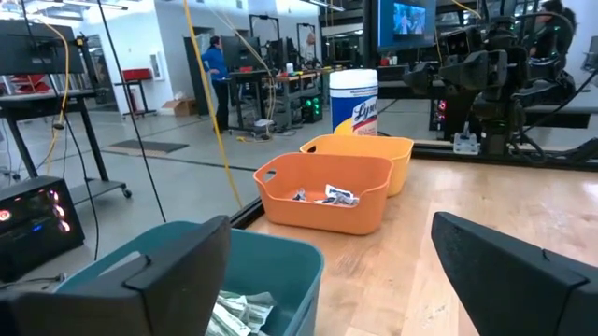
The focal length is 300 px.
The estimated width of the orange bin at [358, 174] is 18.3 centimeters.
Relative to the camera, the orange bin at [358, 174] sits at a depth of 53.7 centimeters.
